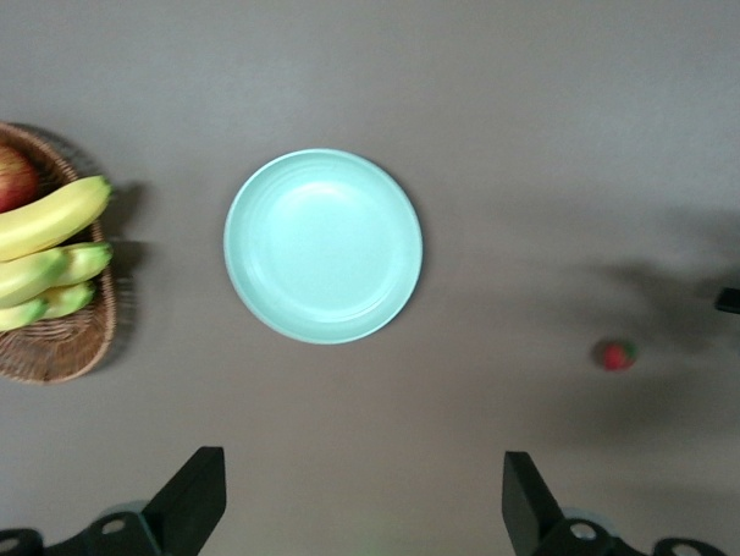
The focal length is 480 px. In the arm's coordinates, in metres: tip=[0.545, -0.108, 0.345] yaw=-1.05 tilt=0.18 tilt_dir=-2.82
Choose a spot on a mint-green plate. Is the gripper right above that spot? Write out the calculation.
Mint-green plate: pixel (324, 243)
Where the gripper would land: (395, 272)
Error right in the picture ~ -0.074 m
Error up in the picture ~ 0.030 m
Picture right, in the arm's axes = (cos(yaw), sin(yaw)) = (cos(-1.05), sin(-1.05)) = (0.498, -0.867)
Picture up, in the arm's axes = (-sin(yaw), cos(yaw)) = (0.867, 0.498)
Move = error right * picture right + error up * picture up = -0.074 * (0.498, -0.867) + 0.030 * (0.867, 0.498) = (-0.011, 0.079) m
Target = tip + move = (0.545, -0.108) + (-0.011, 0.079) = (0.534, -0.029) m
Distance to move = sqrt((-0.011)**2 + 0.079**2) = 0.080 m
Lined up (within 0.02 m)? 0.080 >= 0.02, so no
